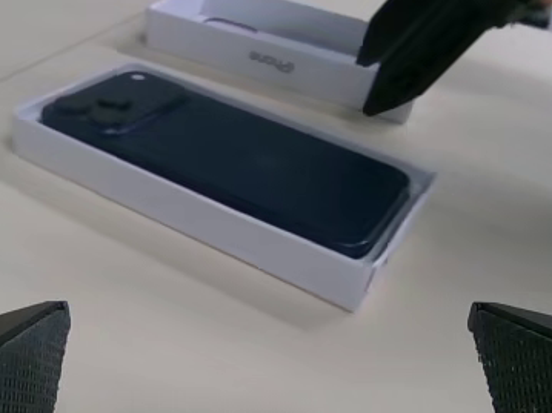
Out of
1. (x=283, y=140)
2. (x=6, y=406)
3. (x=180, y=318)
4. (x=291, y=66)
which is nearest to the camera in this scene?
(x=6, y=406)

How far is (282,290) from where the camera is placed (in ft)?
0.746

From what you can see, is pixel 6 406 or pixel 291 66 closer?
pixel 6 406

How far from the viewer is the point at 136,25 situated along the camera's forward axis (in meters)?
0.449

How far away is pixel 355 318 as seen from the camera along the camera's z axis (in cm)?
22.0

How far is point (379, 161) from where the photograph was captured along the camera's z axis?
0.914 ft

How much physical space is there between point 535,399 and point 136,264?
0.546 feet

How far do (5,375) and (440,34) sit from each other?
0.278m

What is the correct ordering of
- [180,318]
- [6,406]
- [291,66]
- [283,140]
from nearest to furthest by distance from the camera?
[6,406]
[180,318]
[283,140]
[291,66]

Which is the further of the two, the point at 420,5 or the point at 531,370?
the point at 420,5

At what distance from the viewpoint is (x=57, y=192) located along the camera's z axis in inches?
10.15

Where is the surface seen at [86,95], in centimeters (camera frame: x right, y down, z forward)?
(-8.9, -5.2, 28.4)

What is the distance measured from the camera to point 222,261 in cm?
23.6

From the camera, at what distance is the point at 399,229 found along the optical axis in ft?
0.780

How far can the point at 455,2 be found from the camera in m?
0.289

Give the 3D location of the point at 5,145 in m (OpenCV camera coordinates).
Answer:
(-0.130, -0.030, 0.284)

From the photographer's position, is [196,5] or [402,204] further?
[196,5]

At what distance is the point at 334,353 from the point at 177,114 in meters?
0.141

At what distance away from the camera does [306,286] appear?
226 millimetres

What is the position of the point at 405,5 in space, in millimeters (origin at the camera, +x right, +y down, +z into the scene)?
(62, -97, 314)

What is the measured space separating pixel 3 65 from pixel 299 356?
26.9 cm

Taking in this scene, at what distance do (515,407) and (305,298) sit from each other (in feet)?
0.450
